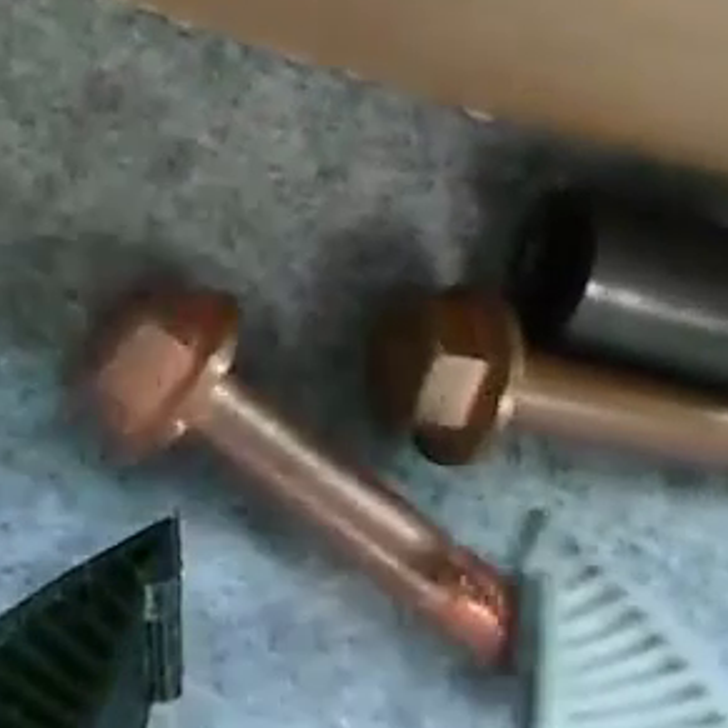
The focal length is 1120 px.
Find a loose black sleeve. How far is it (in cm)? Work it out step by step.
Location: (691, 296)
Endpoints: (662, 374), (700, 216)
Span in pixels = √((700 - 662)² + (374 - 216)²) = 163 px
Real span ≈ 1.7 cm
Depth = focal length × real span / span in pixels = 1120 × 1.7 / 163 = 11.7 cm
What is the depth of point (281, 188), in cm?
12.1
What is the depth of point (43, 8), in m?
0.113
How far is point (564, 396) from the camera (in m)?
0.118
